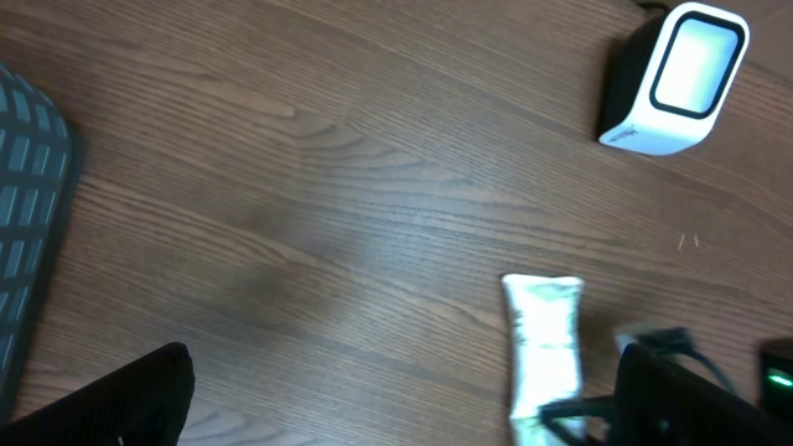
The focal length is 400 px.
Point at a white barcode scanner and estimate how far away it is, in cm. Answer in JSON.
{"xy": [678, 61], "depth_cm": 36.0}
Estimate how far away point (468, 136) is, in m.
0.405
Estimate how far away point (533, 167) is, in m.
0.417
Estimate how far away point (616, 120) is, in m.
0.395
